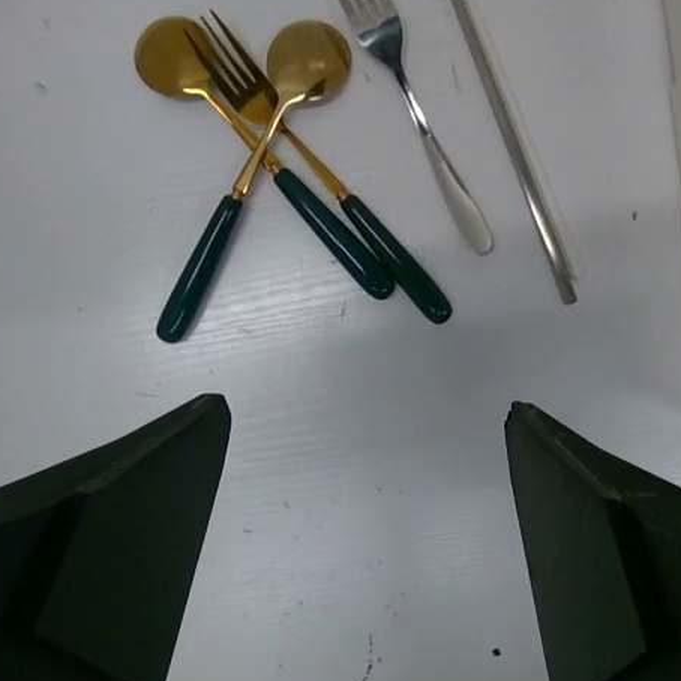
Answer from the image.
If I poke the left side of the silver utensil at <542, 216>, as seen in the image, does it move closer to the silver fork at <368, 6>?
Answer:
No
Which piece, right or left, would the silver utensil at <542, 216> land in if the picture were sliced top to bottom at a point between the silver utensil at <542, 216> and the silver fork at <368, 6>?
Answer:
Right
